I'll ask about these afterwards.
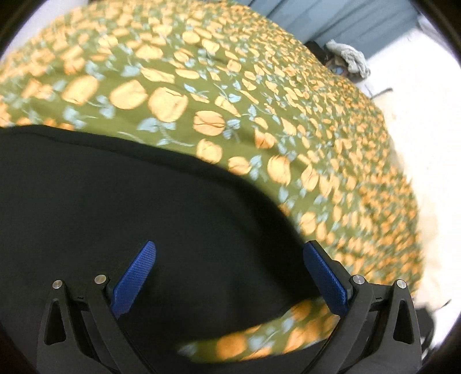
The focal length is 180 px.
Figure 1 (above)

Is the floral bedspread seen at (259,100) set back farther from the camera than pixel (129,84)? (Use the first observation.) yes
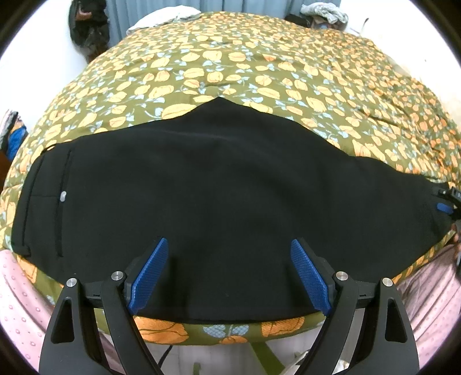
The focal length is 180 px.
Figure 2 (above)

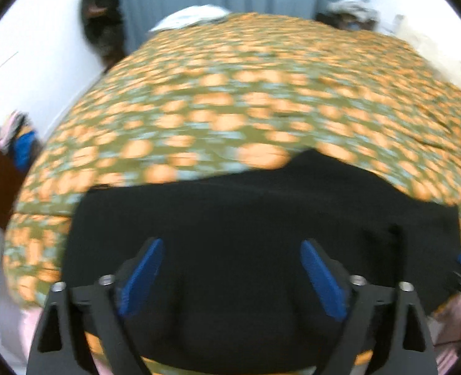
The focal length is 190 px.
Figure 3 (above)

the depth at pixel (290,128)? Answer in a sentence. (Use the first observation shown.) The range from the camera to pixel (290,128) is 347 mm.
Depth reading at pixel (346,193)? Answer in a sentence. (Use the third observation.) Pixel (346,193) has a depth from the camera of 208 mm.
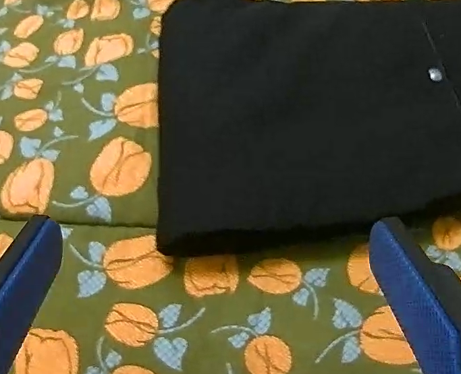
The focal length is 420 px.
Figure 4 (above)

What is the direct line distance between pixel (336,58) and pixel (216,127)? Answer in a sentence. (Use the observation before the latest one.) The straight-line distance between pixel (336,58) and pixel (216,127) is 683 mm.
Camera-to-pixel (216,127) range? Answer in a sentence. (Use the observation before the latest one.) The camera sees pixel (216,127) at a depth of 293 mm.
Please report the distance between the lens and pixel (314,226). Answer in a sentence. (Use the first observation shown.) Measured from the camera, pixel (314,226) is 294 mm away.
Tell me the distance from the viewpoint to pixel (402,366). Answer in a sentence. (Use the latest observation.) Relative to the camera, pixel (402,366) sits at a depth of 216 mm.
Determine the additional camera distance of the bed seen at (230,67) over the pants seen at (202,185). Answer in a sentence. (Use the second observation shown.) Seen from the camera, the bed seen at (230,67) lies further off than the pants seen at (202,185) by about 161 mm.
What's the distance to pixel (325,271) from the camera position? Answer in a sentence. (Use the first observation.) From where the picture was taken, pixel (325,271) is about 73 mm away.
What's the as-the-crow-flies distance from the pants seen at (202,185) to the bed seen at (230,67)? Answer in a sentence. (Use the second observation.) From the pants seen at (202,185) to the bed seen at (230,67) it is 321 mm.
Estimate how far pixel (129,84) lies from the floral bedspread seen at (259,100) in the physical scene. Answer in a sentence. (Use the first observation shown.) The floral bedspread seen at (259,100) and pixel (129,84) sit about 243 mm from each other.
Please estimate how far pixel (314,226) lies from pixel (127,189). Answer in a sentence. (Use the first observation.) The distance from pixel (314,226) to pixel (127,189) is 298 mm.
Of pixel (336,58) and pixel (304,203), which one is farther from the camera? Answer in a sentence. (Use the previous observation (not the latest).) Between pixel (304,203) and pixel (336,58), the one lying at greater depth is pixel (336,58).
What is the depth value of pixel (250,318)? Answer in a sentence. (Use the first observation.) The camera's distance to pixel (250,318) comes out to 168 mm.
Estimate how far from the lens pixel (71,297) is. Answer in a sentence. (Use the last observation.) The distance from the camera to pixel (71,297) is 248 mm.
